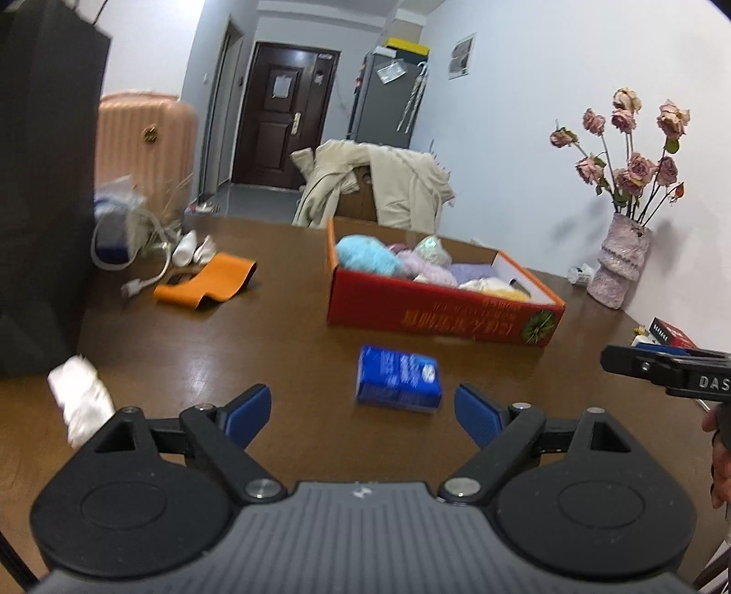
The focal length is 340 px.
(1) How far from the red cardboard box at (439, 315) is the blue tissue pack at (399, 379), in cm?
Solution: 13 cm
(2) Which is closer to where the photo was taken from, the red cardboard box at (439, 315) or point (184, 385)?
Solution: point (184, 385)
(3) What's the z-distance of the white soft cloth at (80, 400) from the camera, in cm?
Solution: 17 cm
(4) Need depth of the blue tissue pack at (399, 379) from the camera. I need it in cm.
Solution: 28 cm
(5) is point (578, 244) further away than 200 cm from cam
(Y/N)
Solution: N
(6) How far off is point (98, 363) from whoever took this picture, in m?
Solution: 0.23 m
